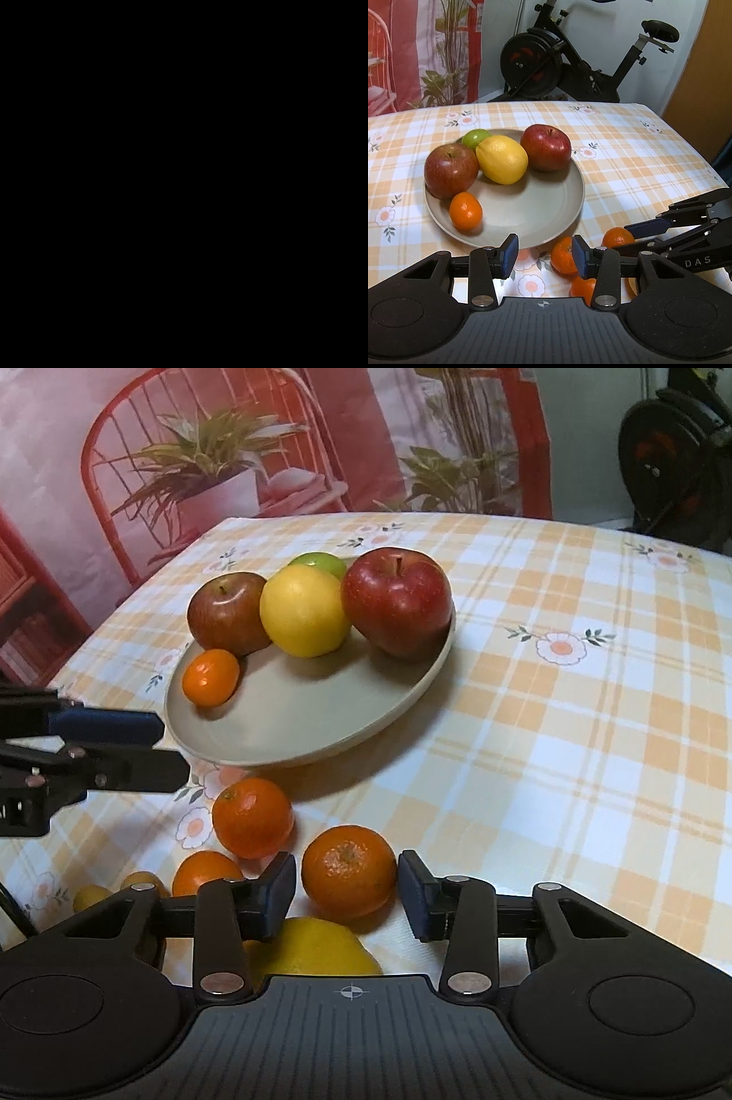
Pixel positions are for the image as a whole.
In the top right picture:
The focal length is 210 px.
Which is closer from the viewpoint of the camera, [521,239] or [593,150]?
[521,239]

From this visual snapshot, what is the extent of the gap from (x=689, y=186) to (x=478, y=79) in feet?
3.24

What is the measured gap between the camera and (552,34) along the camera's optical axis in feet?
3.36

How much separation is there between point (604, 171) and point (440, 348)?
0.32 metres

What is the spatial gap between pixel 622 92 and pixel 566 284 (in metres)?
1.42

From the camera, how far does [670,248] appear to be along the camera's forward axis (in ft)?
0.47

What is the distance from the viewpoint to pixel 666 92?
1.15 meters

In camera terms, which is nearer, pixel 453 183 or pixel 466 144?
pixel 453 183

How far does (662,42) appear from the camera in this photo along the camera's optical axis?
0.85 meters

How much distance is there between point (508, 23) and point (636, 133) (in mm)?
1375

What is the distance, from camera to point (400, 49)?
417 mm

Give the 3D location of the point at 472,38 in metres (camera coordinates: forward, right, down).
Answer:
(0.706, -0.331, -0.630)

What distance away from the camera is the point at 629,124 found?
45.9 cm

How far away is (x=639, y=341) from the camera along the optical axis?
40 millimetres

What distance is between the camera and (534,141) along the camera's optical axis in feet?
0.82

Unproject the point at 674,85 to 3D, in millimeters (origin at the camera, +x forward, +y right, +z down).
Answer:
(1093, 821, -644)

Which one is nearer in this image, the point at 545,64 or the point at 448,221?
the point at 448,221
